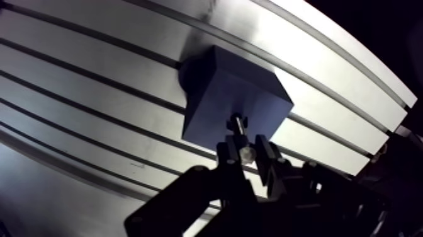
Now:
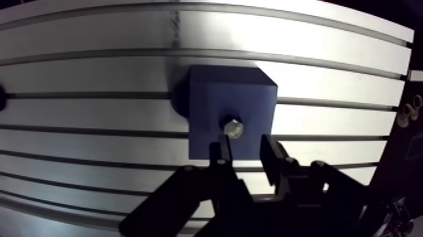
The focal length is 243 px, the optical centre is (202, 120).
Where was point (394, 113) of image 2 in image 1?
[368, 160]
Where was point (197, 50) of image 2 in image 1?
[225, 33]
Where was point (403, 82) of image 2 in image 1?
[388, 137]
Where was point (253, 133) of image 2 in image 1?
[251, 136]
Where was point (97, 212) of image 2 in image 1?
[57, 152]
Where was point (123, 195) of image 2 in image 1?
[90, 144]
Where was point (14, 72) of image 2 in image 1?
out of view
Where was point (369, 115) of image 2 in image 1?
[347, 153]
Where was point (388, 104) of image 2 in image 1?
[367, 150]
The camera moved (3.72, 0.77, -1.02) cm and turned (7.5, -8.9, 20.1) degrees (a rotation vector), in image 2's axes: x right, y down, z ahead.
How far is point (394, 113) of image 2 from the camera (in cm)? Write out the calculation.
Match in image 1: (368, 160)
Lens distortion: too large to triangulate
Depth by eye ≈ 28.2 cm
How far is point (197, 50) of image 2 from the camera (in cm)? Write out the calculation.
Match in image 1: (225, 33)
Lens distortion: too large to triangulate
Depth by eye ≈ 25.4 cm
